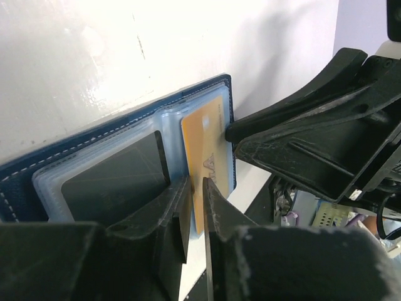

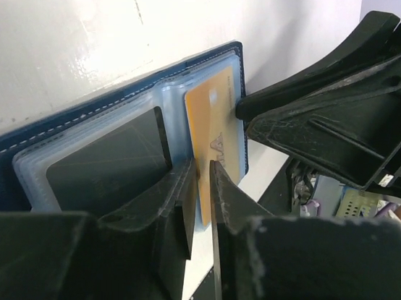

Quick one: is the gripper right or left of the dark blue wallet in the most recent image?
Right.
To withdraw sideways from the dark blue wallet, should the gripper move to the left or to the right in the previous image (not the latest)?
Right.
